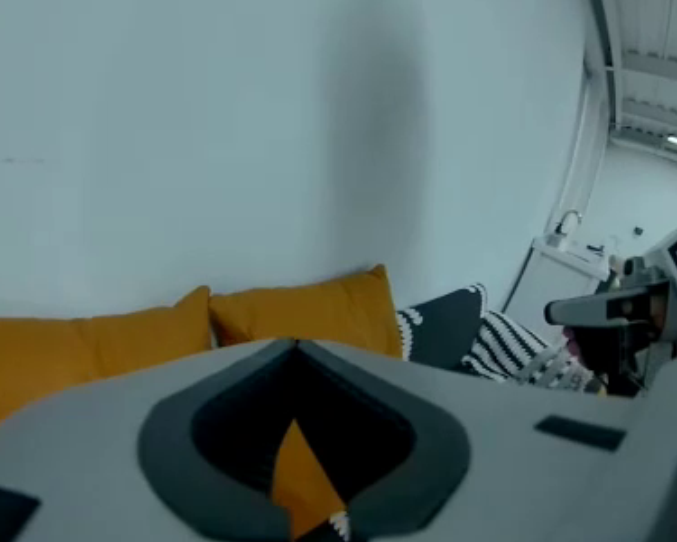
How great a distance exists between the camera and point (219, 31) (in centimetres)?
23.0

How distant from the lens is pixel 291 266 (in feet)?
1.623

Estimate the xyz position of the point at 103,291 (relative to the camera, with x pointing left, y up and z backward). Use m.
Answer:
(0.332, -0.046, -0.312)

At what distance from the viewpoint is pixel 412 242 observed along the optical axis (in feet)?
2.293

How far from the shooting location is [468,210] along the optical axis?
32.24 inches

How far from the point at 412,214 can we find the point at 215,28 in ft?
1.799

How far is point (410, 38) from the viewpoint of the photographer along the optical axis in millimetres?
397

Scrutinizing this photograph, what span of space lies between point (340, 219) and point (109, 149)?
39.3 centimetres

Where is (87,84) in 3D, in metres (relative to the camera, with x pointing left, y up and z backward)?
(0.275, 0.196, -0.176)

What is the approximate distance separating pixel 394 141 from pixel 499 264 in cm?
106.3

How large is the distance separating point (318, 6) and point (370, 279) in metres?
0.501

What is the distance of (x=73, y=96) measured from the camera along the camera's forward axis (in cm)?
17.3

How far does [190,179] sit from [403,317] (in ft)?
2.134

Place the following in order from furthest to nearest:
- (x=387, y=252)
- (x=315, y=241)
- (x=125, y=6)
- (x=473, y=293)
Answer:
(x=473, y=293) → (x=387, y=252) → (x=315, y=241) → (x=125, y=6)

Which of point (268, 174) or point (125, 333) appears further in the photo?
point (268, 174)

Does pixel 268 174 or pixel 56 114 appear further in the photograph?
pixel 268 174

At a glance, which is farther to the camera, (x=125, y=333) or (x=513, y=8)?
(x=513, y=8)

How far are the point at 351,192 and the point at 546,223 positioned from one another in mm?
1902

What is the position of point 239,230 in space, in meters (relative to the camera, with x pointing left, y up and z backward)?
(0.151, 0.059, -0.395)

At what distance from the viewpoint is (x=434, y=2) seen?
1.259ft

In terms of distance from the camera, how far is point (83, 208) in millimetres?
244

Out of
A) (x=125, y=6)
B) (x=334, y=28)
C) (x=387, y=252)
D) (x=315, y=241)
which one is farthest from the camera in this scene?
(x=387, y=252)

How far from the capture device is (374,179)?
51.3 cm
